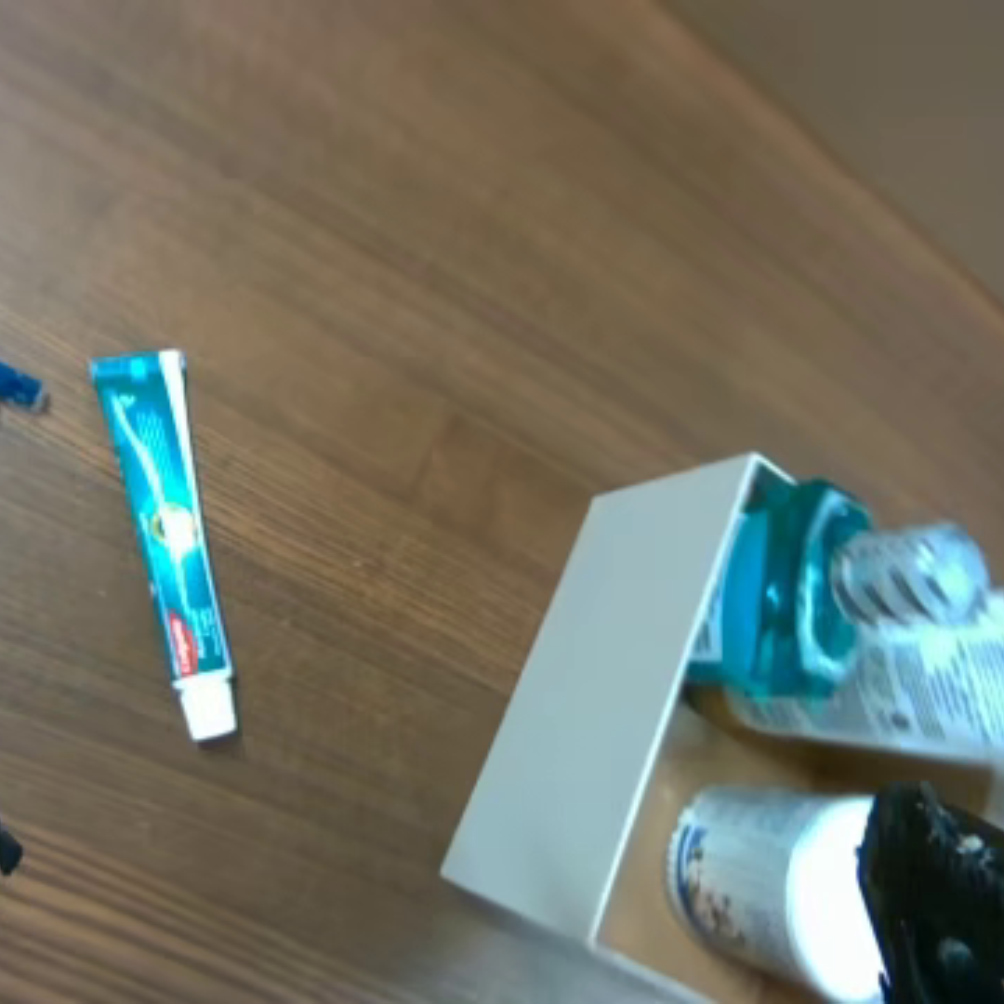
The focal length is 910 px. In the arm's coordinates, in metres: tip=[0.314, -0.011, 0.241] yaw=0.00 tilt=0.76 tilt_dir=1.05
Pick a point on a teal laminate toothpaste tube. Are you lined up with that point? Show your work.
Teal laminate toothpaste tube: at (138, 380)
Where the gripper would land if lowered vertically: (124, 713)
Offset right in the image: about -0.004 m
Offset up in the image: about 0.121 m
Image right, in the arm's axes = (cos(yaw), sin(yaw)) = (cos(0.00), sin(0.00)) = (1.000, 0.000)
Image up, in the arm's axes = (-sin(yaw), cos(yaw)) = (0.000, 1.000)
Move = offset right * image right + offset up * image up = -0.004 * (1.000, 0.000) + 0.121 * (0.000, 1.000) = (-0.004, 0.121) m
Target = tip + move = (0.314, -0.011) + (-0.004, 0.121) = (0.310, 0.110) m
Distance to move = sqrt((-0.004)^2 + 0.121^2) = 0.121 m
Lined up (within 0.02 m)? 0.121 >= 0.02, so no
